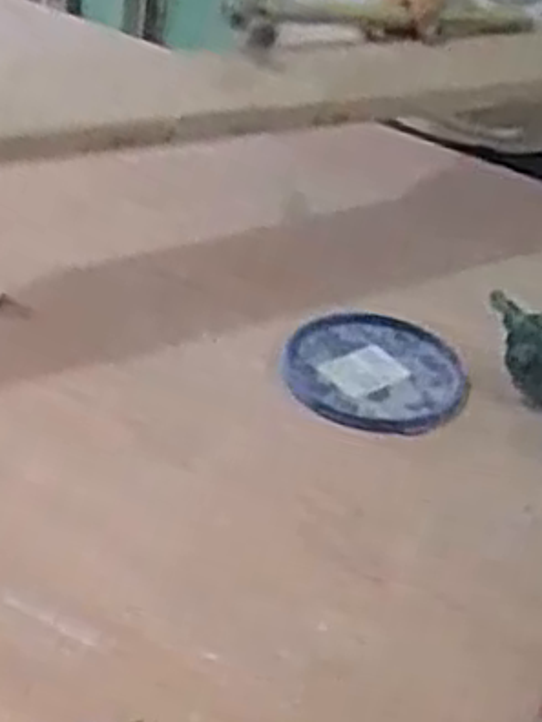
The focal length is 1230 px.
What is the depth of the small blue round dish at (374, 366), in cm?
110.6
